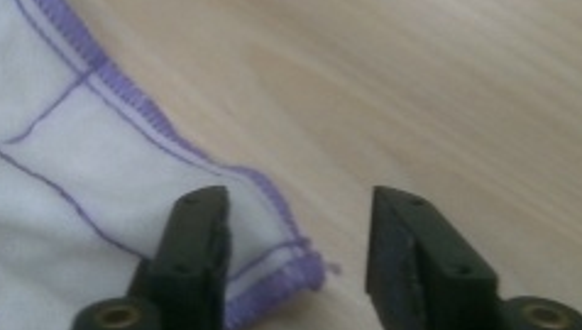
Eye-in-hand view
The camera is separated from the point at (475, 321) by 7.5 centimetres.
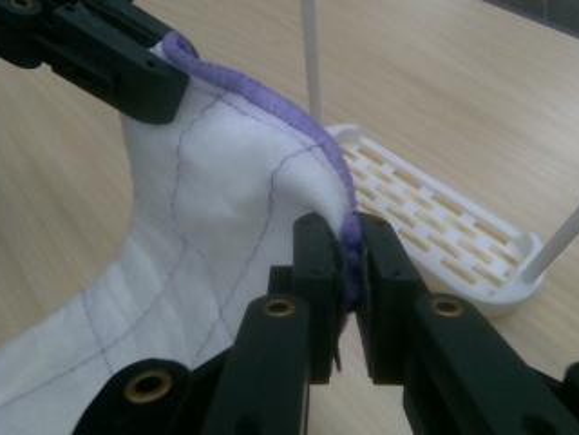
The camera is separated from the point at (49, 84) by 36.3 centimetres.
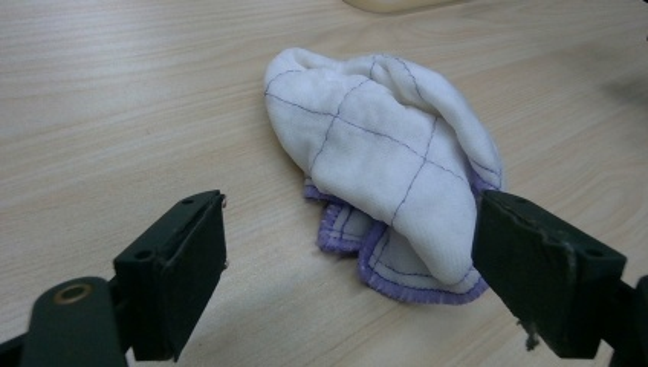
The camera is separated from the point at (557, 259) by 6.5 centimetres.
